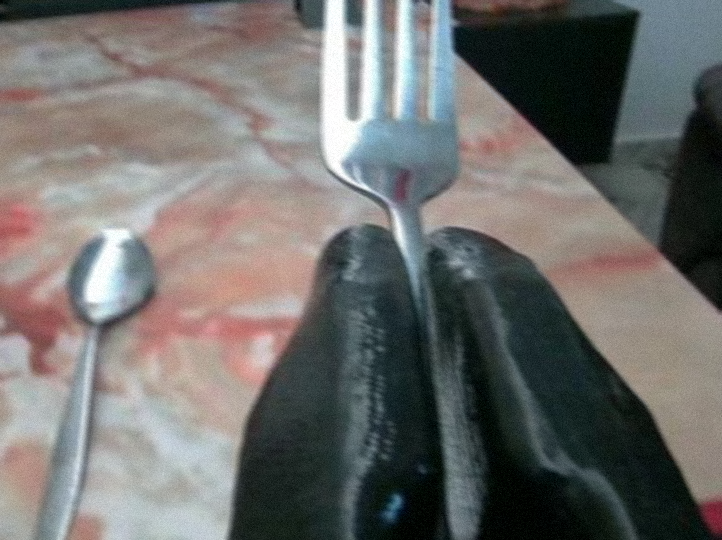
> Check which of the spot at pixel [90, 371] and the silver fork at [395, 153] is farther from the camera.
spot at pixel [90, 371]
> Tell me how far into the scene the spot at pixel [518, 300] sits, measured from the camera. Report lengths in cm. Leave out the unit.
7.4
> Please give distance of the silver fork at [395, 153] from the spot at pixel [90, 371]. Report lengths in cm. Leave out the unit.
19.2
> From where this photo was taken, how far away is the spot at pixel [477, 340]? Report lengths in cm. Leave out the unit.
7.0
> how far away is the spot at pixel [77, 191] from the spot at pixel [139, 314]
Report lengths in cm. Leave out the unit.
16.3
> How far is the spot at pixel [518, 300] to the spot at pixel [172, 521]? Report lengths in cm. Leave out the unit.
16.3
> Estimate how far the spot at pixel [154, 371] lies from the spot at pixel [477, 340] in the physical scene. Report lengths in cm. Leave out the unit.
22.0
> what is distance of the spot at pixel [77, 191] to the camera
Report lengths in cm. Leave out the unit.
42.9
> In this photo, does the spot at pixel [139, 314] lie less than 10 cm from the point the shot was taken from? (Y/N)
N
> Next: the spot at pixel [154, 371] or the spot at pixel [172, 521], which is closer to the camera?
spot at pixel [172, 521]
